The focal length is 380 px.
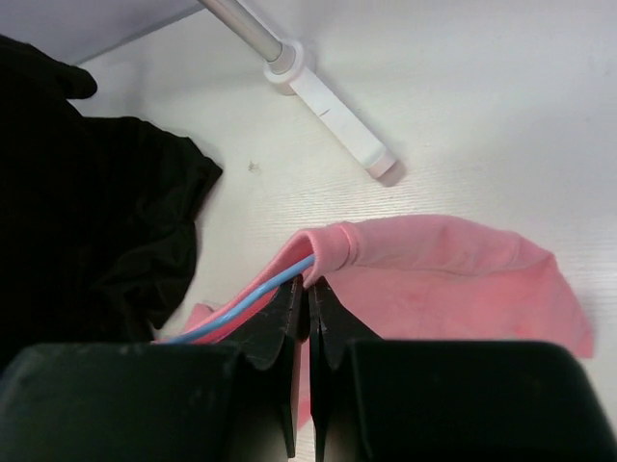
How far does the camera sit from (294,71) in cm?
42.4

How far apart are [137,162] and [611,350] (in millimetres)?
578

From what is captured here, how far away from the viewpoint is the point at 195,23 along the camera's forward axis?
1.821 ft

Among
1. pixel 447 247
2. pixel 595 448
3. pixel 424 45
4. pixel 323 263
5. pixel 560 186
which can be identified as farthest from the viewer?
pixel 424 45

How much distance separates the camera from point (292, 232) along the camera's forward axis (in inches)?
16.62

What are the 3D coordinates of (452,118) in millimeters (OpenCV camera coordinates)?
(141, -106, 361)

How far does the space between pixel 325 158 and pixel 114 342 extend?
35.6cm

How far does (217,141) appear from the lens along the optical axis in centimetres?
49.6

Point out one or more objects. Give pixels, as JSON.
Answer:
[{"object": "hanger", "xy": [254, 295]}]

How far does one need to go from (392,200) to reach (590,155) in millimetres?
165

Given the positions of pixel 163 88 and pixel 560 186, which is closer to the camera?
pixel 560 186

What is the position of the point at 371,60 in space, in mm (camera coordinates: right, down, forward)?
(72, -184, 411)

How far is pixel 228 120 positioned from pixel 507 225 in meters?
0.351

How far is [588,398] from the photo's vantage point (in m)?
0.030

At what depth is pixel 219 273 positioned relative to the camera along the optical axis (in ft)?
1.512

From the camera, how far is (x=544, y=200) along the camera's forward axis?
0.315 m

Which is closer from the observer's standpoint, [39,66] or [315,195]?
[315,195]

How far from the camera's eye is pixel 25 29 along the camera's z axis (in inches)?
25.03
